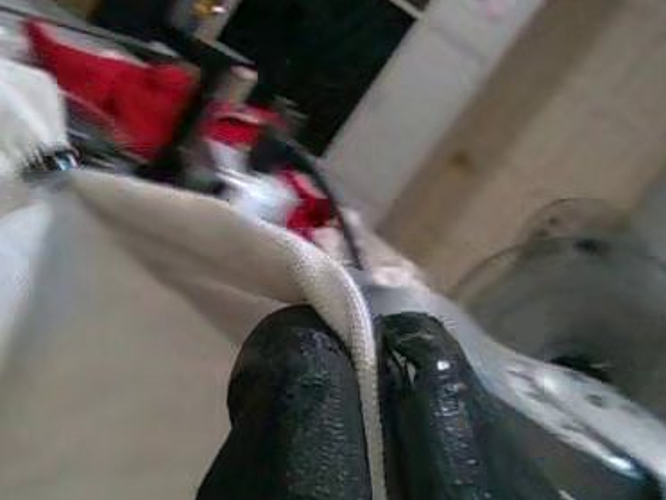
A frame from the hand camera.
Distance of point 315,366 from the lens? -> around 7.4 centimeters
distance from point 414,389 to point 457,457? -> around 1.0 centimeters
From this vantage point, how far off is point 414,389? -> around 7.4 centimeters
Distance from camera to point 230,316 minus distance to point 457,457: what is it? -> around 4.1 centimeters
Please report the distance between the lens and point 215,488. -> around 6.4 centimeters
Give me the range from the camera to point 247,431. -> around 6.8 centimeters
